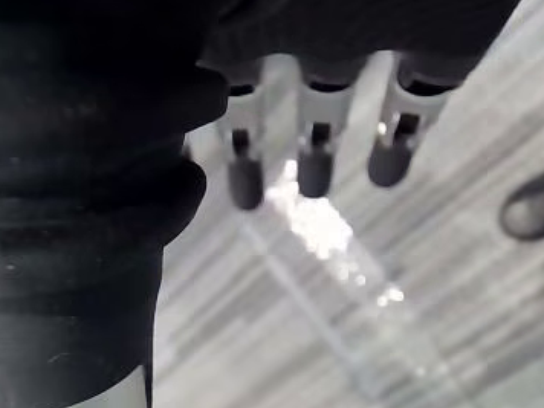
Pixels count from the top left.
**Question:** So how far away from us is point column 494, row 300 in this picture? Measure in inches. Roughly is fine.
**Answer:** ~21 in

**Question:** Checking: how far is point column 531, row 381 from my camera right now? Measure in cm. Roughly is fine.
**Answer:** ~51 cm

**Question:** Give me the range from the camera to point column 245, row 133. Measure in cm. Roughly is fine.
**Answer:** ~13 cm

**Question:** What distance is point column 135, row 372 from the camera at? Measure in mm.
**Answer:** ~65 mm

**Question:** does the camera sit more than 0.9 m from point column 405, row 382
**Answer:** no

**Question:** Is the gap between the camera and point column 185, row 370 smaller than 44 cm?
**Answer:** no

